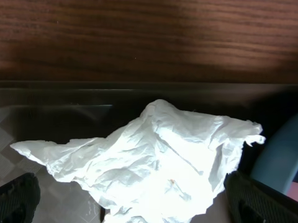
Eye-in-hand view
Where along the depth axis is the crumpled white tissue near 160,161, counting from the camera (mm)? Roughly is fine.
From the viewpoint of this photo, the crumpled white tissue near 160,161 is 127 mm away.
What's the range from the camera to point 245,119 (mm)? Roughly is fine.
Looking through the camera, point 245,119 is about 164 mm away.
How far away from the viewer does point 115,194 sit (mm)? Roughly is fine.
The distance from the camera to point 115,194 is 121 mm.
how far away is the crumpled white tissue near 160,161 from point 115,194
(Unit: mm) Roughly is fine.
The 3D distance between point 115,194 and the crumpled white tissue near 160,161 comes to 34 mm.
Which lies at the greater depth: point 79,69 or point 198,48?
For point 79,69 versus point 198,48, the deeper object is point 198,48.
